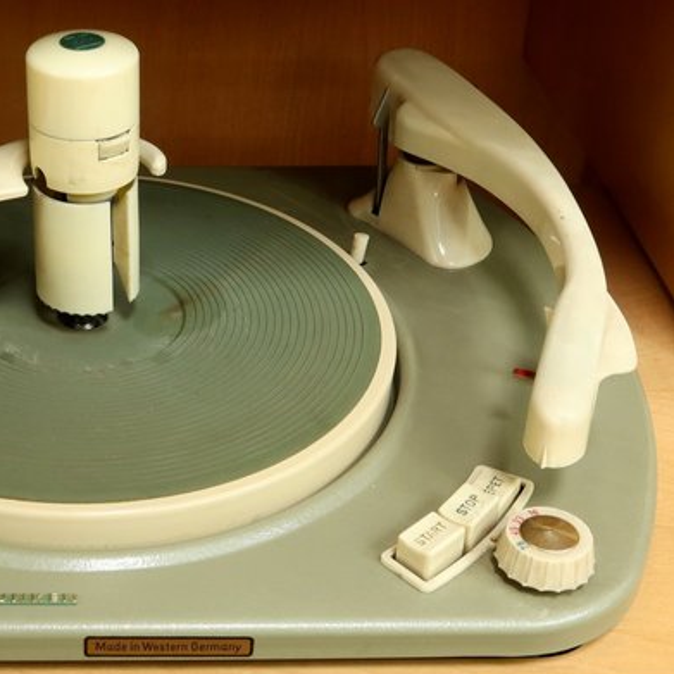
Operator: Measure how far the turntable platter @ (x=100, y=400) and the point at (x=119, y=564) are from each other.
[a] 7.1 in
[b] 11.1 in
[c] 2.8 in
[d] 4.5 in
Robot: c
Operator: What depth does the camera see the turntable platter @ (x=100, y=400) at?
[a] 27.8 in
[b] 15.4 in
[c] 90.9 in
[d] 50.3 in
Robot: a
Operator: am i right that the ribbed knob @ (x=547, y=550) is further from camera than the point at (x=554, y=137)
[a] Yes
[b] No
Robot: b
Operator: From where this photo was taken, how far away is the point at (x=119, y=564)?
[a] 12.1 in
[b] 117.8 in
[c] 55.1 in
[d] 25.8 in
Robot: d
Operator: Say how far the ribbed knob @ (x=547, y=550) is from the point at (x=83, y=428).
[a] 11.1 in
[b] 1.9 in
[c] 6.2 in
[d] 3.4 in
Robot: c
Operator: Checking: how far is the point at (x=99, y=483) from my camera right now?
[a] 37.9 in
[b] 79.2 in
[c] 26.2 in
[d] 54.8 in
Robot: c
